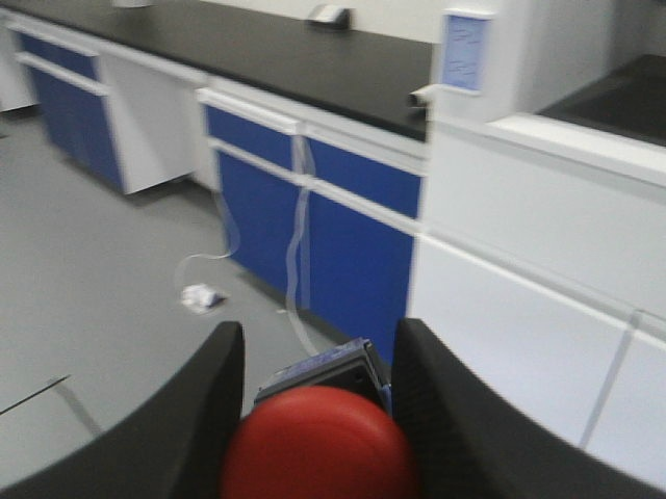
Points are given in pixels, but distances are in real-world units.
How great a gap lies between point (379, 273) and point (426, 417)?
123.2 cm

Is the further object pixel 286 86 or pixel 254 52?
pixel 254 52

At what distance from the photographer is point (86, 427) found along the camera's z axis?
4.378ft

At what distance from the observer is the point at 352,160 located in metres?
1.204

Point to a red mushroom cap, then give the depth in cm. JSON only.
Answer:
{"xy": [317, 444], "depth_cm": 9.3}

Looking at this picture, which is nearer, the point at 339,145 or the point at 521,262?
the point at 521,262

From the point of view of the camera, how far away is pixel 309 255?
4.880ft

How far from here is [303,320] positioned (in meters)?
1.670

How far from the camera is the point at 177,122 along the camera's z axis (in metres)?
2.270

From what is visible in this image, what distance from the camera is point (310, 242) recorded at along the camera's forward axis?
57.37 inches

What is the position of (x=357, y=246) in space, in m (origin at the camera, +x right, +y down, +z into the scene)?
(0.090, 0.053, 1.328)

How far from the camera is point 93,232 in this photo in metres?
2.108

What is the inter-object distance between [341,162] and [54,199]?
166.9 centimetres

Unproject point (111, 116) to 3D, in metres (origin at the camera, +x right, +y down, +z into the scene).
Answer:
(-0.834, -0.434, 2.051)

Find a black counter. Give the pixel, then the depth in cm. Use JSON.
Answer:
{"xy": [302, 61], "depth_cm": 147.8}

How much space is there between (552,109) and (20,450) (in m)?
1.403

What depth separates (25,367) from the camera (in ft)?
4.925

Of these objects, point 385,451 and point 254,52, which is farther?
point 254,52

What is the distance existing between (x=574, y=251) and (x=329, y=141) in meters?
0.636
